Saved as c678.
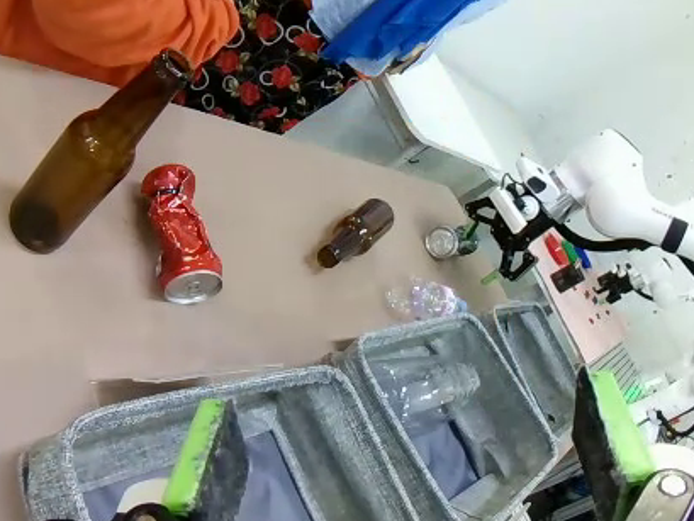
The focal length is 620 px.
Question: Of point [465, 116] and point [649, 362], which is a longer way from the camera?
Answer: point [649, 362]

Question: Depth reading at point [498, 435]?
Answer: roughly 30 in

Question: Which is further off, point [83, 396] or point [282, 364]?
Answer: point [282, 364]

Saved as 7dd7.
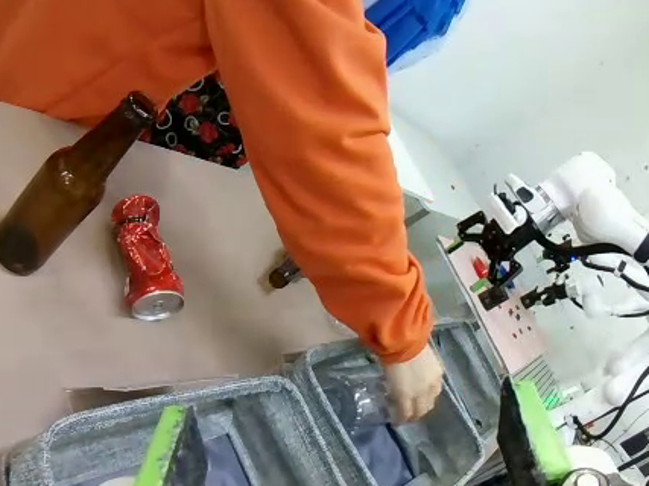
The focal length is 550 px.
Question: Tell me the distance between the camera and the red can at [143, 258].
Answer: roughly 20 in

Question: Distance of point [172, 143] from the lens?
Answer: roughly 53 in

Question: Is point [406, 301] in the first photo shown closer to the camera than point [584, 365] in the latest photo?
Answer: yes

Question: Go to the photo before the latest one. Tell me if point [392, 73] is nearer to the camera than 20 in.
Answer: no

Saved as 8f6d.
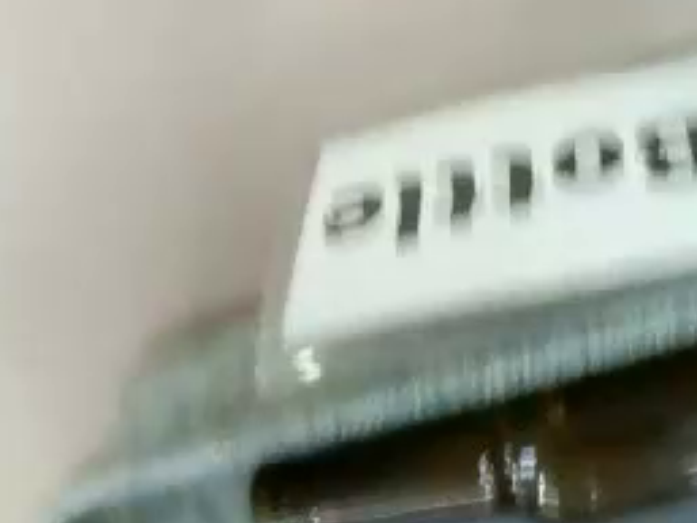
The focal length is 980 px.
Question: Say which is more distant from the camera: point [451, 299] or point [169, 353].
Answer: point [169, 353]

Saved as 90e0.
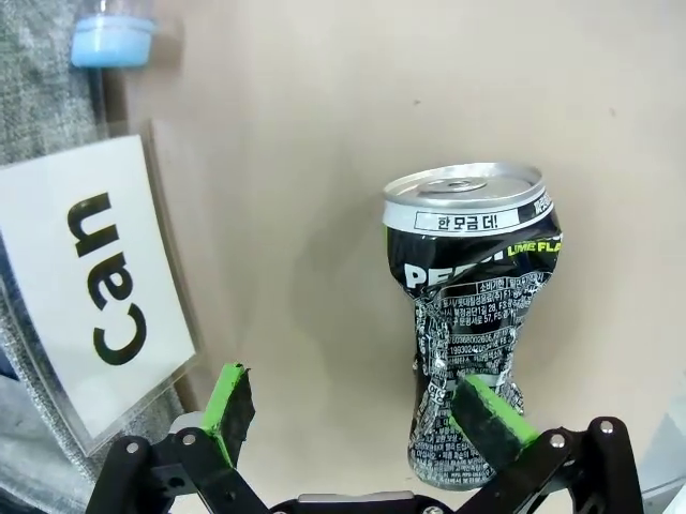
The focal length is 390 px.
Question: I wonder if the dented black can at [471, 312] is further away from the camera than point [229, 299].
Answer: no

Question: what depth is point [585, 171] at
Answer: roughly 6 in

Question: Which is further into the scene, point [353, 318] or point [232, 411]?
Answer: point [353, 318]

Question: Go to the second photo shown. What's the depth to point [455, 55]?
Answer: roughly 105 in

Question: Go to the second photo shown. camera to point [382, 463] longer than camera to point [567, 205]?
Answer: no

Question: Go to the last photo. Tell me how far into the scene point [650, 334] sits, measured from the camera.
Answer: roughly 6 in

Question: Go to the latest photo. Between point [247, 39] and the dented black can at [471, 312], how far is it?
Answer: roughly 5 in

